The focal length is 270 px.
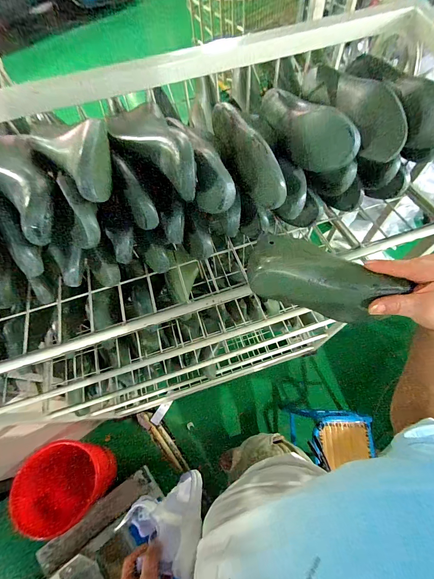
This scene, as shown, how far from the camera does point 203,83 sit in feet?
1.98

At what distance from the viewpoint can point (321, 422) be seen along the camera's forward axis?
3.045ft

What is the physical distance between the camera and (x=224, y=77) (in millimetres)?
652

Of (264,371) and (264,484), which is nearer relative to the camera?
(264,484)

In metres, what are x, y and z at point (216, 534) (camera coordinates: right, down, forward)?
(0.001, 0.359, 0.356)

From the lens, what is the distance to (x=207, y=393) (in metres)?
1.47

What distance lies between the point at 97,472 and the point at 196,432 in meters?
0.49

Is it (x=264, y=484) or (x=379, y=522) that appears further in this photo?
(x=264, y=484)

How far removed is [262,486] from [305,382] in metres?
1.06

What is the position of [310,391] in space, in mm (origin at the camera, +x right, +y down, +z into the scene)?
(520, 566, 1380)

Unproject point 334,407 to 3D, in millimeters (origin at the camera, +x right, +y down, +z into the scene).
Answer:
(648, 652, 1357)

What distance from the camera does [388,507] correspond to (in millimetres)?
196

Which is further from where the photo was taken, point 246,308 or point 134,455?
point 134,455

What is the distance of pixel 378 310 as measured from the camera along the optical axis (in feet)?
1.01

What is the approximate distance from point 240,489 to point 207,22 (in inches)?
102.44

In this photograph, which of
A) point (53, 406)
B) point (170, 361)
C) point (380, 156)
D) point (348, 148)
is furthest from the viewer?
point (170, 361)

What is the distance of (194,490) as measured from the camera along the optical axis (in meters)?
0.56

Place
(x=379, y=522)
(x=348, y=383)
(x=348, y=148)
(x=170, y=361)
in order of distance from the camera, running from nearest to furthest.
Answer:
(x=379, y=522)
(x=348, y=148)
(x=170, y=361)
(x=348, y=383)

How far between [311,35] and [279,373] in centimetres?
131.9

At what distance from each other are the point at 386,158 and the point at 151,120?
354mm

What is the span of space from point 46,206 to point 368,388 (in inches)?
56.91

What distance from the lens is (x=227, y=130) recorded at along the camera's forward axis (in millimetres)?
459

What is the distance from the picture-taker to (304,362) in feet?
4.66
